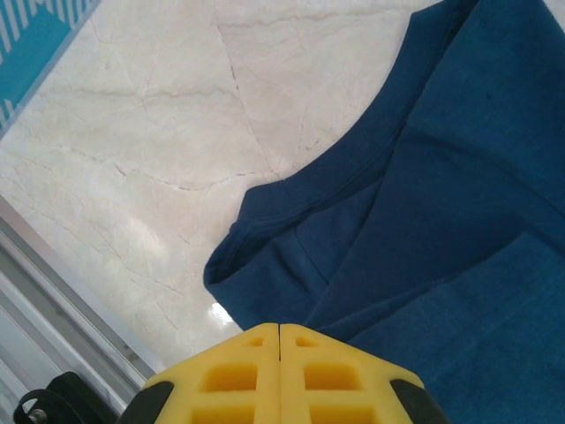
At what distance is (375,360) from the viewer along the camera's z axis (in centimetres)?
7.0

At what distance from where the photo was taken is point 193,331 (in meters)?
0.228

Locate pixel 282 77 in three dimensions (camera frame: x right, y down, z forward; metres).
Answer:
(0.003, -0.089, 0.226)

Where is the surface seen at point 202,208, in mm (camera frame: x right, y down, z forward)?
(-50, -3, 232)

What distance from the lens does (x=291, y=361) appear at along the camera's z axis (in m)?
0.070

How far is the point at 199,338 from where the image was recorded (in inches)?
8.95

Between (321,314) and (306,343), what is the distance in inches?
4.91

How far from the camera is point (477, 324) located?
0.179m

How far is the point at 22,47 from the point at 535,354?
420 millimetres

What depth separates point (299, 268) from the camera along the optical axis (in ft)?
0.681

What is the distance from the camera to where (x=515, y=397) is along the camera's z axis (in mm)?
178

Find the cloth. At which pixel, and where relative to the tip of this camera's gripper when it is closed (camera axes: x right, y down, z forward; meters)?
[441,177], offset (0.093, -0.056, 0.104)

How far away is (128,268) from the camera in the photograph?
0.240m

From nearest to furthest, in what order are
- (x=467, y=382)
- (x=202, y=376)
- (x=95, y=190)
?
(x=202, y=376)
(x=467, y=382)
(x=95, y=190)

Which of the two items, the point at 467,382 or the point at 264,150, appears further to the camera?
the point at 264,150

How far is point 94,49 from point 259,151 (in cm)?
15.2

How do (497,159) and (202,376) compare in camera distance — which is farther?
(497,159)

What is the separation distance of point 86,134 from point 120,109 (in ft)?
0.105
